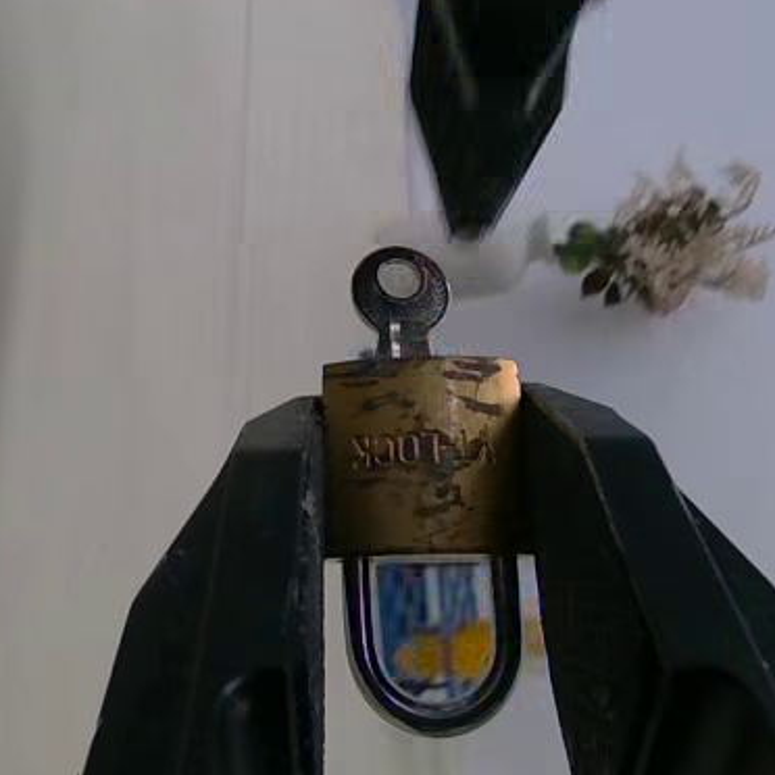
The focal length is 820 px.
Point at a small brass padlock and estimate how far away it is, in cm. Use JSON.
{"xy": [426, 521], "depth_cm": 9.1}
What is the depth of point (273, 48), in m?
0.480
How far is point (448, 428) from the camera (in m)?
0.093
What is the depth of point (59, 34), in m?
0.261
